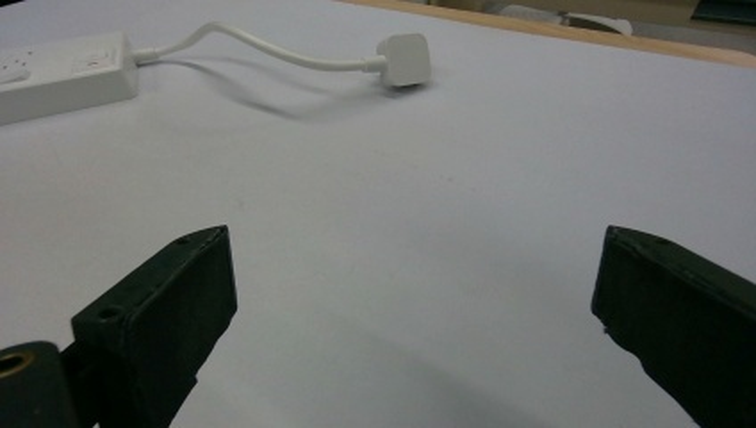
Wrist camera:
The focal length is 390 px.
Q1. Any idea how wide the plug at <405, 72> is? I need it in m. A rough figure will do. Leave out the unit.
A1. 0.03

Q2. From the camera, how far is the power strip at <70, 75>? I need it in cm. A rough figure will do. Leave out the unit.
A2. 28

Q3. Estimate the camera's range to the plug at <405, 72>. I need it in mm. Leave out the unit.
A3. 285

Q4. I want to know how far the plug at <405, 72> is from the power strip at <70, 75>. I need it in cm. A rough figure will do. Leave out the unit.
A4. 24

